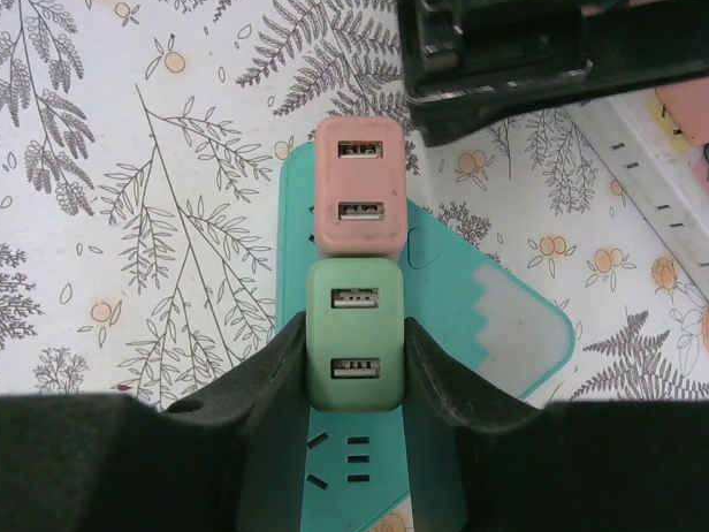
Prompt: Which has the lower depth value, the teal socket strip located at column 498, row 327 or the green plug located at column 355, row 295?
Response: green plug

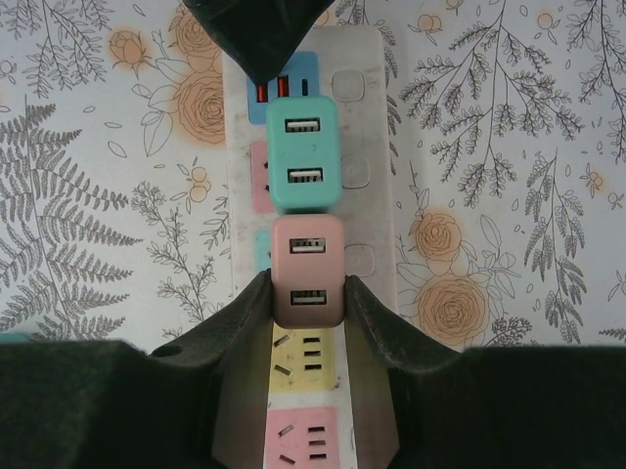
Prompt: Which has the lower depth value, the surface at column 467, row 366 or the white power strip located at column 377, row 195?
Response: surface at column 467, row 366

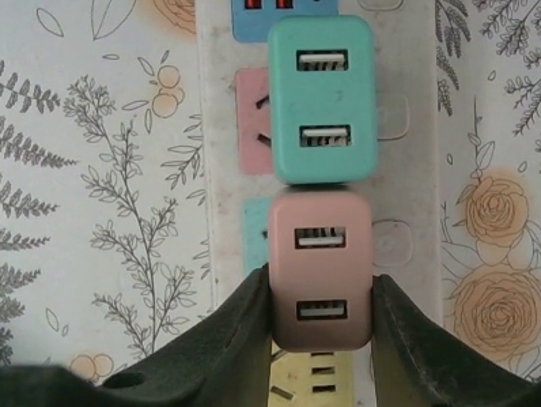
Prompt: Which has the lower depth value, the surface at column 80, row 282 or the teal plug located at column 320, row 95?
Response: teal plug located at column 320, row 95

